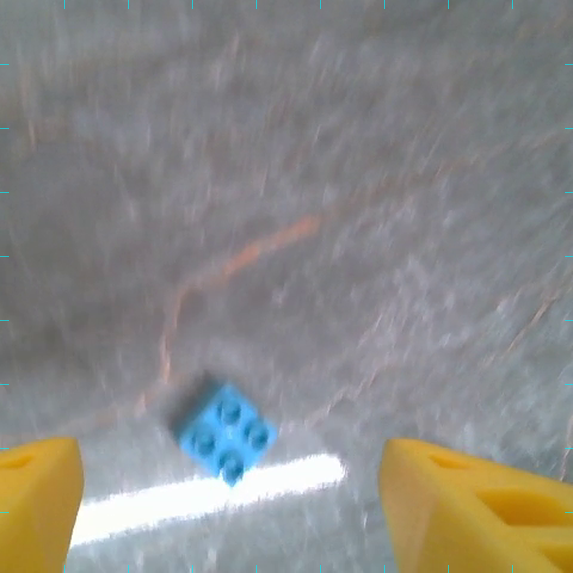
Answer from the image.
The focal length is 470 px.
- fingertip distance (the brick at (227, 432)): 0.106 m
